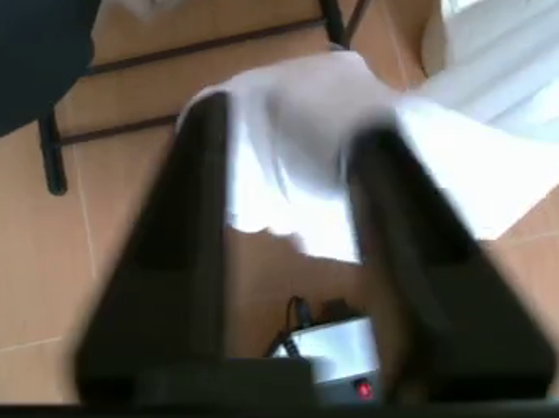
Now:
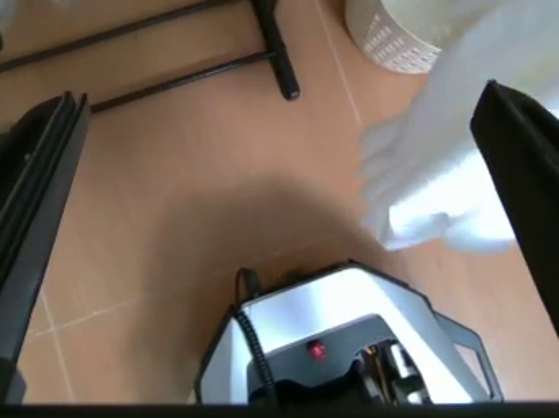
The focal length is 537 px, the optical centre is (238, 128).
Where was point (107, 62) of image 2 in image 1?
[182, 78]
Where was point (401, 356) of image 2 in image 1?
hidden
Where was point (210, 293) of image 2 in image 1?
[259, 315]
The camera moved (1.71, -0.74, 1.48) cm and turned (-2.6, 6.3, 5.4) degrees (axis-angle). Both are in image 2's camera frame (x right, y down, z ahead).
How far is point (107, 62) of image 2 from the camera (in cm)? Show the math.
Same point in image 1: (182, 78)
Lens distortion: small
Without the rotation = (182, 78) rotated by (2.6, -6.3, -5.4) degrees = (115, 61)
Disparity in x = 115 - 107 = 8 px, too small to triangulate
Depth by eye ~ 131.8 cm
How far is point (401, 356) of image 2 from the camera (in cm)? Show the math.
Same point in image 1: hidden, so can't triangulate
Depth by eye ~ 103.7 cm
